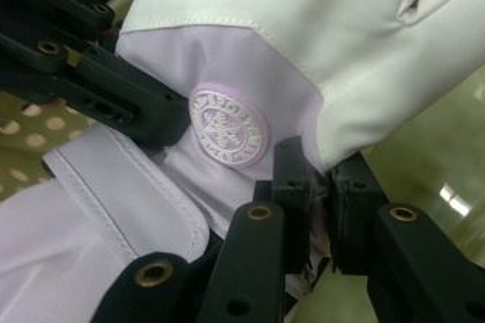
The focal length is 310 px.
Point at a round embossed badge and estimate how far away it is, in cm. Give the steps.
Pixel: (230, 127)
Opposite edges: (194, 127), (266, 127)
Size in the image = 266 - 194 = 72 px
Actual size: about 2.2 cm
Distance from the camera = focal length * actual size / size in the image = 310 * 2.2 / 72 = 9.5 cm
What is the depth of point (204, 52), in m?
0.087
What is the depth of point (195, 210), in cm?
9.2
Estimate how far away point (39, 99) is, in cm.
9.8
